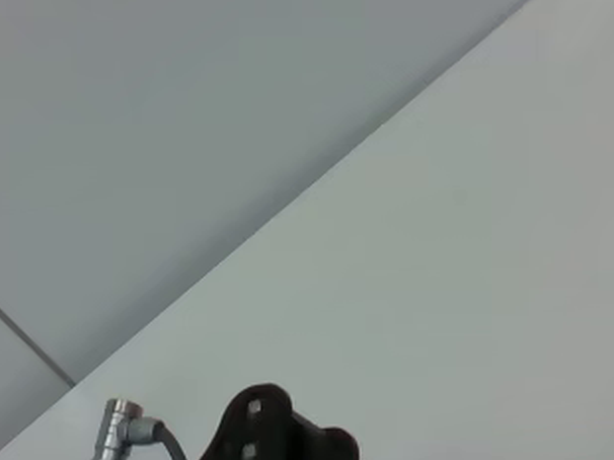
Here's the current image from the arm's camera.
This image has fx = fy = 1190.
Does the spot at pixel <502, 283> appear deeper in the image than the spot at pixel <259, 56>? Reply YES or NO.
NO
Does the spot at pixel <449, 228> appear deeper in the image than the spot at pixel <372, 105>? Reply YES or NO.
NO
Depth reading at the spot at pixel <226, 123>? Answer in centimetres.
About 70.1 centimeters
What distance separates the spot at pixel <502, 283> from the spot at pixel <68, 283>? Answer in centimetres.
About 26.6 centimeters
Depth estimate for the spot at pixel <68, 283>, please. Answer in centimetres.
About 69.6 centimeters
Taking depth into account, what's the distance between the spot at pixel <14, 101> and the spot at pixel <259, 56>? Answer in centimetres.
About 14.4 centimeters
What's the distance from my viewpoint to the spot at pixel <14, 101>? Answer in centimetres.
About 64.2 centimeters
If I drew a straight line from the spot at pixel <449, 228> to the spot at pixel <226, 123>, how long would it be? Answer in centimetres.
About 15.9 centimeters
